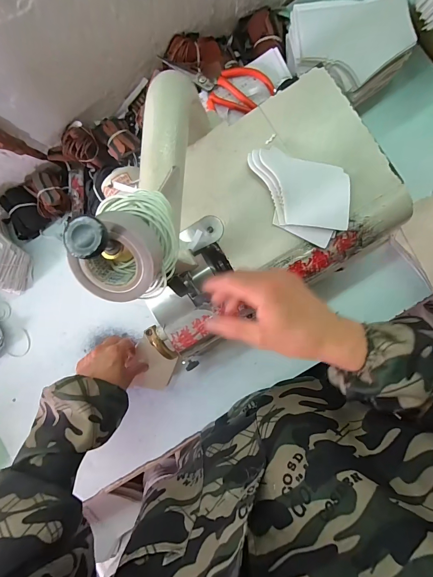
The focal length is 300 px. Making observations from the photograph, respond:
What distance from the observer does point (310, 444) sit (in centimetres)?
27.0

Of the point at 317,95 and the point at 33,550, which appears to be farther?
the point at 317,95

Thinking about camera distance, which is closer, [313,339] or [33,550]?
[313,339]

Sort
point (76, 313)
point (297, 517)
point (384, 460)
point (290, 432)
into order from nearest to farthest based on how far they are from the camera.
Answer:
1. point (297, 517)
2. point (384, 460)
3. point (290, 432)
4. point (76, 313)

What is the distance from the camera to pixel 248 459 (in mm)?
313

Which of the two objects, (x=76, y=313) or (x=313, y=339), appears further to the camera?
(x=76, y=313)

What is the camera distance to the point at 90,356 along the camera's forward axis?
17.21 inches

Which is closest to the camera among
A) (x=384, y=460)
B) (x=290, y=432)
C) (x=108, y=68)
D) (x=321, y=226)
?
(x=384, y=460)

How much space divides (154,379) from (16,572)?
0.271m

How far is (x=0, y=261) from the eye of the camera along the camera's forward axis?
19.67 inches

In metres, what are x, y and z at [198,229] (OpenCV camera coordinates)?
(-0.022, -0.074, 0.375)

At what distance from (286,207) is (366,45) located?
27.8 centimetres

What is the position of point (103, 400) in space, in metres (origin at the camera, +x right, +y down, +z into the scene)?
(-0.149, 0.147, 0.390)

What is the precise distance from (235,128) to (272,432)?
35.8 cm

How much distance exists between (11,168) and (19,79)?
6.11 inches

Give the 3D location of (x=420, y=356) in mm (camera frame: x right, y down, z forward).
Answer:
(169, 56, 246)

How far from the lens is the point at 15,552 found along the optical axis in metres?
0.290

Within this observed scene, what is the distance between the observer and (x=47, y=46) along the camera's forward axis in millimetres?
368

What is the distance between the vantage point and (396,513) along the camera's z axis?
198mm

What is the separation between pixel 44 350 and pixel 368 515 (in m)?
0.560

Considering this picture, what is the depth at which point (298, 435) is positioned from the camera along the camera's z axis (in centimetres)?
28.4

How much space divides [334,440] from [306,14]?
0.548 meters

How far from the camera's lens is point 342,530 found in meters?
0.206
